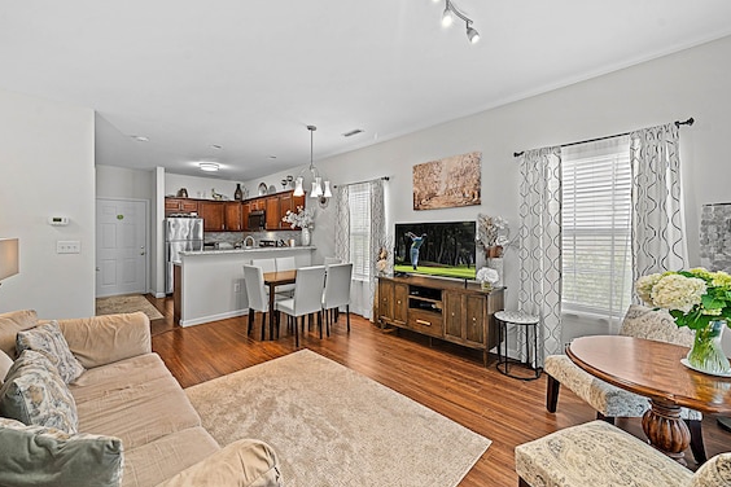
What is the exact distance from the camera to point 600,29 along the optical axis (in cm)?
240

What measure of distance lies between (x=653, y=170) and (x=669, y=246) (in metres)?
0.59

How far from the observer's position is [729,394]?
1.41 meters

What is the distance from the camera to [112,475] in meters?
0.80

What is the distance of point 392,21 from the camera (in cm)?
227

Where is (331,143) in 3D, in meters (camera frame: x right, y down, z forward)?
(-0.53, -1.51, 5.15)

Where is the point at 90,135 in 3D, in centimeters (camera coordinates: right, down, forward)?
(-302, -118, 368)

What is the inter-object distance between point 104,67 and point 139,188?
4909 millimetres

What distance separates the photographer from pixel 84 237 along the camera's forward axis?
143 inches

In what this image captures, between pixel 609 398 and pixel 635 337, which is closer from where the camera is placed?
pixel 609 398

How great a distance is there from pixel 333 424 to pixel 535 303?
7.33ft

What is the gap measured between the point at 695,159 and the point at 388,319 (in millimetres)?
3200

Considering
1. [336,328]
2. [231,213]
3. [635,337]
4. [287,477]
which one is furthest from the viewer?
[231,213]

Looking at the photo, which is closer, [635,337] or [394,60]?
[635,337]

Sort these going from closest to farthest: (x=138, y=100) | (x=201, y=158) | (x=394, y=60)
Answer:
(x=394, y=60) → (x=138, y=100) → (x=201, y=158)

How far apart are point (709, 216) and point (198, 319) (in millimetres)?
5581

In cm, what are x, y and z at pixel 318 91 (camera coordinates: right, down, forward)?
(-47, -148, 334)

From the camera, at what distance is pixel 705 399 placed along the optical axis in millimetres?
1364

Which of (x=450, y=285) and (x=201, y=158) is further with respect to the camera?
(x=201, y=158)

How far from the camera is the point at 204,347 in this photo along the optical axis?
385 centimetres

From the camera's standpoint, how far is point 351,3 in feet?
6.83

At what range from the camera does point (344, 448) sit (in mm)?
2049

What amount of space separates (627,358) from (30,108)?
530 cm
